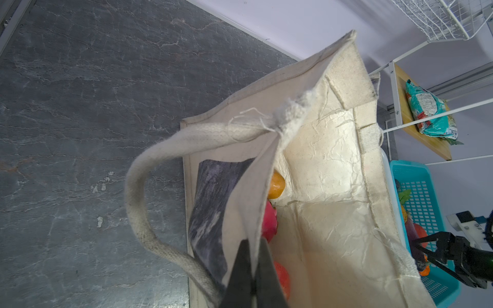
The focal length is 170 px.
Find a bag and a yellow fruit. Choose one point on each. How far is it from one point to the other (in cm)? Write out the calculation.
Bag: pixel (348, 221), depth ~ 27.5 cm
Yellow fruit: pixel (278, 183), depth ~ 32.1 cm
Offset in the image plane ~ 11.5 cm
Depth offset = 32.1 - 27.5 = 4.6 cm
Distance = sqrt(offset in the image plane**2 + depth offset**2) = sqrt(11.5**2 + 4.6**2) = 12.4 cm
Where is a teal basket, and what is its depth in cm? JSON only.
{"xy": [409, 172], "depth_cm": 58.5}
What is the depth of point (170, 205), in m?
0.306
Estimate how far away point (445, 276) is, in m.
0.521
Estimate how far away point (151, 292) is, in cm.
26.7
